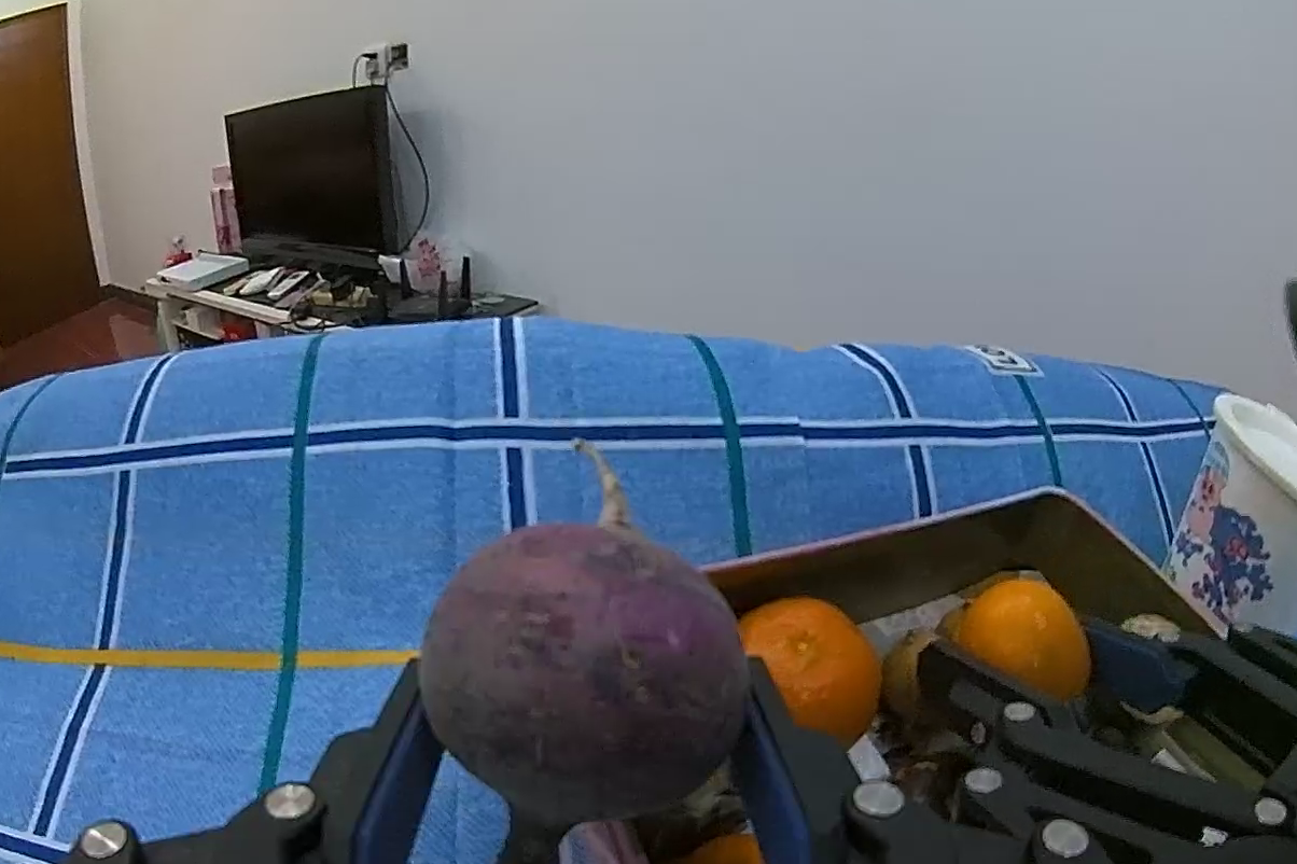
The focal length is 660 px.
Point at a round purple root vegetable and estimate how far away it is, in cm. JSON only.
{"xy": [582, 672], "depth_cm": 8.1}
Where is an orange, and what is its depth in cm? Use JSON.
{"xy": [816, 653], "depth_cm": 15.5}
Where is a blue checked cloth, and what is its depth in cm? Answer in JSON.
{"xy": [133, 595], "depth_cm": 19.8}
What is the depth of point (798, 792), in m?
0.078
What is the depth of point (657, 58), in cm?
104.7
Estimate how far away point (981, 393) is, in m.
0.247
